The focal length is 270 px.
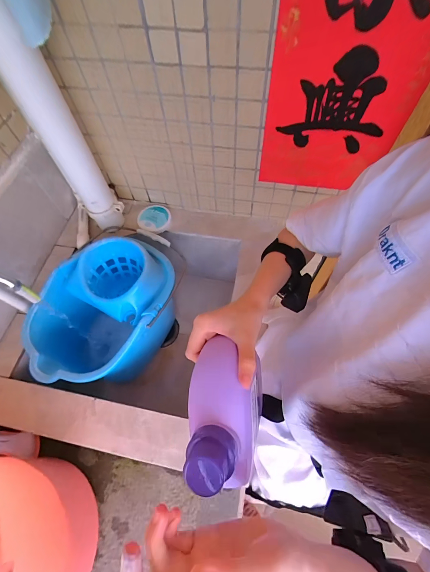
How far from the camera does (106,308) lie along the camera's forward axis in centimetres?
63.5

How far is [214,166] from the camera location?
0.646 metres

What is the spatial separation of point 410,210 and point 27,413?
2.349ft

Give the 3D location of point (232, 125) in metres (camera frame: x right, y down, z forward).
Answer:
(0.037, -0.327, 0.550)

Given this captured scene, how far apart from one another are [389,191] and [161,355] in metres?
0.746

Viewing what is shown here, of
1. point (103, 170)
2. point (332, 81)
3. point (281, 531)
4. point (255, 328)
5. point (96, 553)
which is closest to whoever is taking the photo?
point (281, 531)

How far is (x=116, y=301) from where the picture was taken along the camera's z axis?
0.616 m

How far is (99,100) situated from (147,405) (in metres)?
0.767

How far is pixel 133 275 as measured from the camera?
75.0 centimetres

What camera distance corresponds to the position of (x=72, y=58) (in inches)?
20.04

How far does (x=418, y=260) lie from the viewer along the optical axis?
222 mm

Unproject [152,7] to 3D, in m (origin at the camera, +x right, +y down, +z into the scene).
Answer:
(-0.097, -0.434, 0.420)

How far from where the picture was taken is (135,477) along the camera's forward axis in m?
0.569

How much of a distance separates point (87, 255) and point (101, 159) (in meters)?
0.263

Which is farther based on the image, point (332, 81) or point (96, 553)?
point (96, 553)

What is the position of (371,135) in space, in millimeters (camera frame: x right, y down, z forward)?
(296, -286, 512)

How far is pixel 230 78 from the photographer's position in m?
0.483

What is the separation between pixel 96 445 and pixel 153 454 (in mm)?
114

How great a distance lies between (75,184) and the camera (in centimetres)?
63.6

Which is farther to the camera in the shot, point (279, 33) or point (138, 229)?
point (138, 229)

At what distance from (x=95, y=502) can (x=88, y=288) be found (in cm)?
44.2

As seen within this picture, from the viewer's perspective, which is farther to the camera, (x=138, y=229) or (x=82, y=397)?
(x=138, y=229)

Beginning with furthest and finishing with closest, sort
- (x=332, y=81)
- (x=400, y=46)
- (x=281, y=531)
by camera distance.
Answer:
1. (x=332, y=81)
2. (x=400, y=46)
3. (x=281, y=531)
